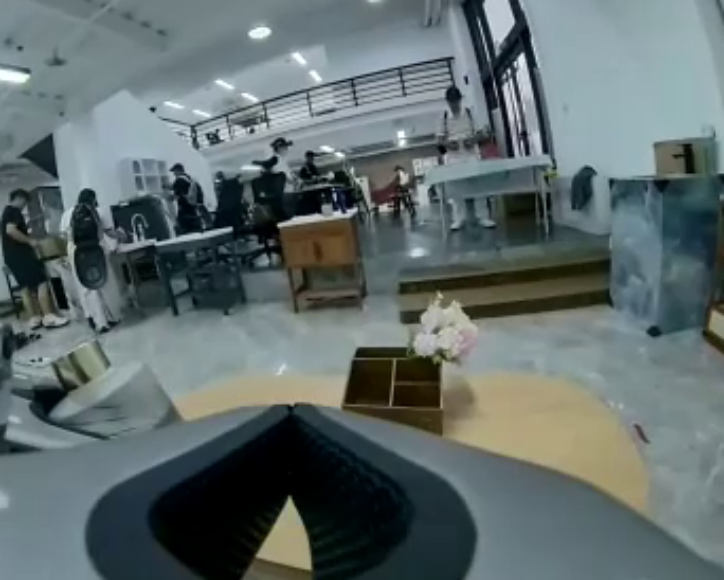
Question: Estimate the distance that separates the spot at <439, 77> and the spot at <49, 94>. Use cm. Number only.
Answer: 606

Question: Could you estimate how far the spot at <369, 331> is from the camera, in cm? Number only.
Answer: 212

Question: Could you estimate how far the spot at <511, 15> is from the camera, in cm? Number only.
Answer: 342

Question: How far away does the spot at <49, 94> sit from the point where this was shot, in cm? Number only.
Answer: 217

